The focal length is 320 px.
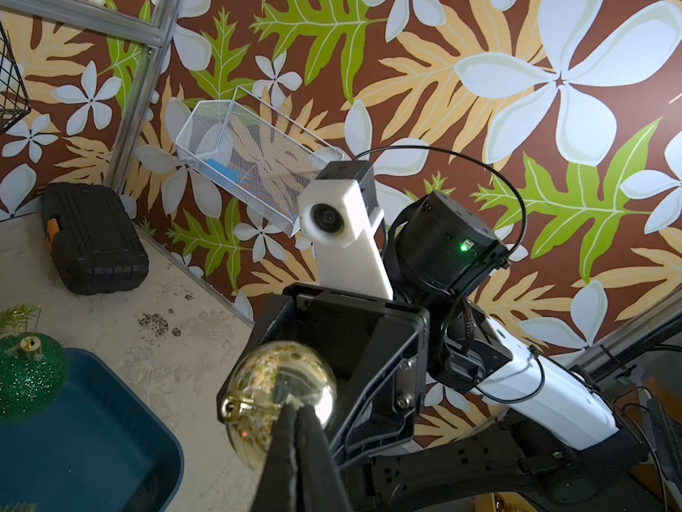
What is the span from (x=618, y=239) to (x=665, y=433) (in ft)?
1.140

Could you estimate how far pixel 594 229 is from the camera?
0.601m

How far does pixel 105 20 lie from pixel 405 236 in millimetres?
592

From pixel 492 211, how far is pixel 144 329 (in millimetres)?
672

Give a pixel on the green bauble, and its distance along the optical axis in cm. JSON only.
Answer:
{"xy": [14, 381], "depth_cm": 18.9}

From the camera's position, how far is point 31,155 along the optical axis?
0.522 m

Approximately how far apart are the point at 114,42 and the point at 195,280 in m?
0.512

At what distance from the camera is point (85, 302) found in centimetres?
53.0

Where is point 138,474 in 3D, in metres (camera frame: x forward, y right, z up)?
(0.424, -0.282, -0.283)

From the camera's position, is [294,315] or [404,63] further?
[404,63]

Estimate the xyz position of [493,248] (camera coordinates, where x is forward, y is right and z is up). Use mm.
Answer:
(250, 107, 6)

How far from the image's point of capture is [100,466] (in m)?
0.400

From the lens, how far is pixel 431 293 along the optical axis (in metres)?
0.267

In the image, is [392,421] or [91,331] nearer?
[392,421]

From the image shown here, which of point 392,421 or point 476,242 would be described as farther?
point 476,242

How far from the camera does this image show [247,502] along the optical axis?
1.639ft

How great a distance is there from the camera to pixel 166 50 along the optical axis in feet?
2.062

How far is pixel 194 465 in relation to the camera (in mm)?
484
